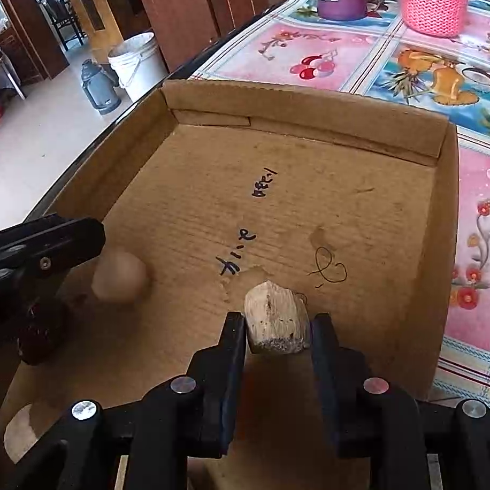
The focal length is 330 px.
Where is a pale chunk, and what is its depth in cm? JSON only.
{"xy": [277, 317], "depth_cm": 11.8}
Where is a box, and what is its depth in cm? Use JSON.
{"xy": [443, 242], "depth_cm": 12.3}
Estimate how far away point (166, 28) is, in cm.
129.0
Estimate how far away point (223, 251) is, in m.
0.167
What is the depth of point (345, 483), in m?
0.100
